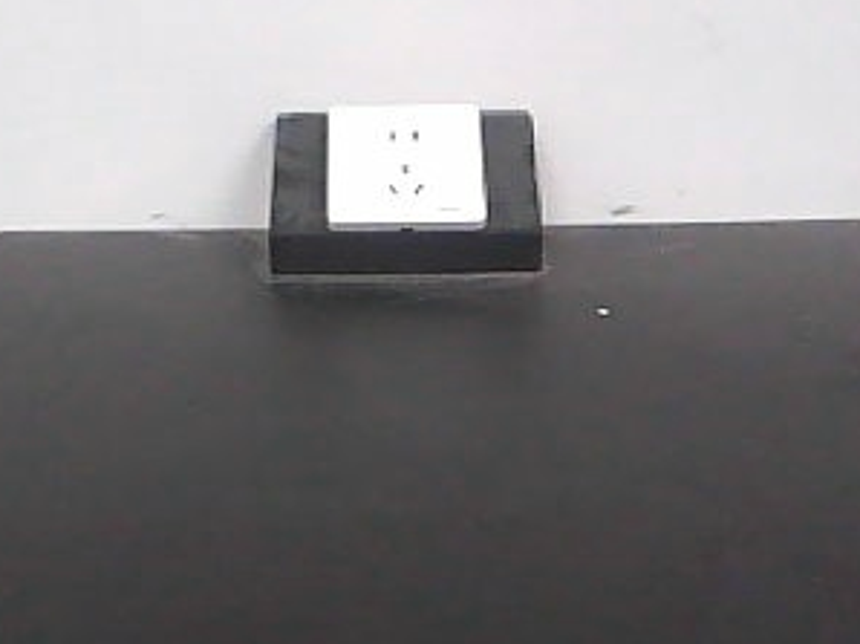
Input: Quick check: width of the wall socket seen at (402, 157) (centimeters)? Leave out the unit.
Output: 8.5
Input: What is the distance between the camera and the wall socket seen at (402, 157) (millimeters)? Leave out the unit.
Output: 782
